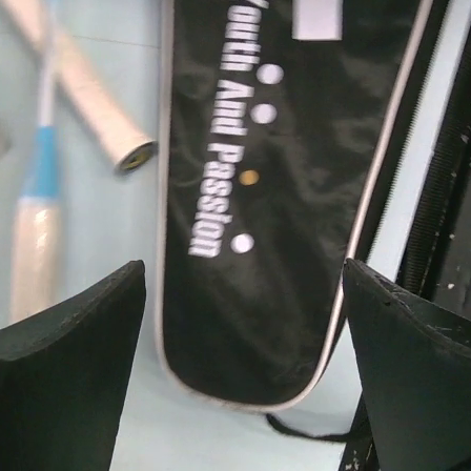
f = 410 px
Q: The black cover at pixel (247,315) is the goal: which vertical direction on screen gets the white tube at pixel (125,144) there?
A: down
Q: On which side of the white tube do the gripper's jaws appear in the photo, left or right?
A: right
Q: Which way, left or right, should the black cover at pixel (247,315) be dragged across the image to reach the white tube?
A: left
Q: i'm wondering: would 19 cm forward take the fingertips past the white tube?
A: yes
